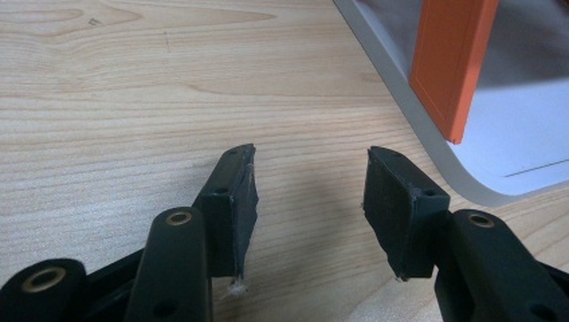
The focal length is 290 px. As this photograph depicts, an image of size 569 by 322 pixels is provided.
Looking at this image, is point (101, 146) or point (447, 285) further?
point (101, 146)

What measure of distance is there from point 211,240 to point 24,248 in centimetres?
6.0

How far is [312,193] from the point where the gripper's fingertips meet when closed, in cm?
0.6

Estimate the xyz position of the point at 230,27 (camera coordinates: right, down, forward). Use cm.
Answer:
(-2.9, -7.2, 15.6)

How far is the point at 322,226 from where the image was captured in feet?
0.361

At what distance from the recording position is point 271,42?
0.518 ft

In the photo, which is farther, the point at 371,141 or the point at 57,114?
the point at 371,141

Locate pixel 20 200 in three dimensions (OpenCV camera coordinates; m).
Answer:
(-0.083, 0.012, 0.091)

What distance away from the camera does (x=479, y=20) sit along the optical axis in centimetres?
10.9

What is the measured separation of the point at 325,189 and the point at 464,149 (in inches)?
2.74

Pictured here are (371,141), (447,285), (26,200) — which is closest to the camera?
(447,285)

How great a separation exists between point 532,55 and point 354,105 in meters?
0.154

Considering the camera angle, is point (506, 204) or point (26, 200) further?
point (506, 204)

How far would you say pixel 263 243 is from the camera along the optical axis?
102mm

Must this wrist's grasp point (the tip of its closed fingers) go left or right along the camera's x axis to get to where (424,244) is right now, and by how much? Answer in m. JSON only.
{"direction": "right", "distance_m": 0.026}

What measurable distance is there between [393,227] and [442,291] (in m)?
0.018

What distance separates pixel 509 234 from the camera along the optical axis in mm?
61

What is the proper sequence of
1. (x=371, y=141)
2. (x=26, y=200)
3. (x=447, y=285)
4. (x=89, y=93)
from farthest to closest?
(x=371, y=141), (x=89, y=93), (x=26, y=200), (x=447, y=285)

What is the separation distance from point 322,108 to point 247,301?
91 millimetres

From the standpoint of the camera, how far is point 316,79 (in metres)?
0.150

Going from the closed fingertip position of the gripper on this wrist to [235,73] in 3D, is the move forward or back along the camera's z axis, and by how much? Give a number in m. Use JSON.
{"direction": "forward", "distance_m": 0.027}

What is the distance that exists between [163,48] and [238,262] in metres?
0.112

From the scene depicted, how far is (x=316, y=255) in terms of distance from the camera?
104mm

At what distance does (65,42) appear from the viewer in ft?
0.416

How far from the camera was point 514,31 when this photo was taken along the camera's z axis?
0.215 meters

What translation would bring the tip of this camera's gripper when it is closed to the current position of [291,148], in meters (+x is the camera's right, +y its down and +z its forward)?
(-0.006, -0.013, 0.012)

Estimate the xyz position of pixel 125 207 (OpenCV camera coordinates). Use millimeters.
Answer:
(-54, 15, 98)
